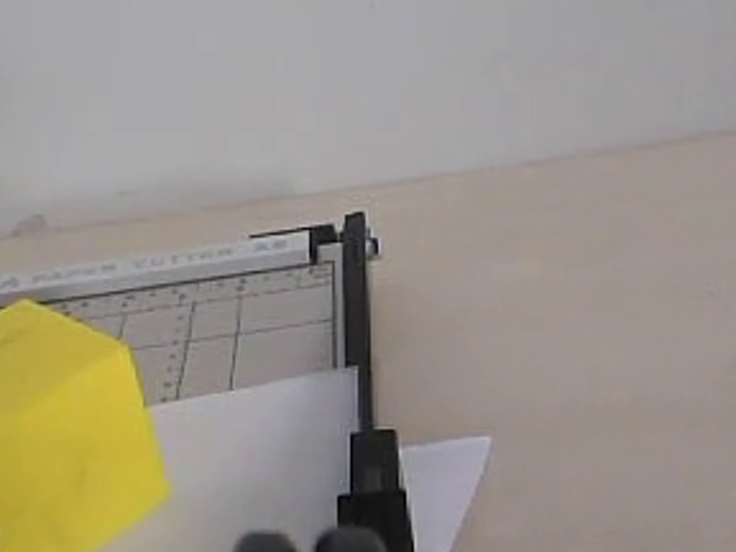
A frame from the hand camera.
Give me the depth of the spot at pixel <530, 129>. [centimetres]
69.2
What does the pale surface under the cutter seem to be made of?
It seems to be made of light wood or a wood-look laminate.
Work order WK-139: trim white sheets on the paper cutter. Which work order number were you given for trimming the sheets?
The work order number is WK-139.
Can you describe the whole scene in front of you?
A paper cutter with a grid-marked bed and a black arm sits on a pale surface, with white paper lying across it and sticking out past the arm. A bright yellow faceted object is at the left, and a plain grey-white area fills the top of the view.
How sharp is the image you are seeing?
Somewhat blurry and low resolution.
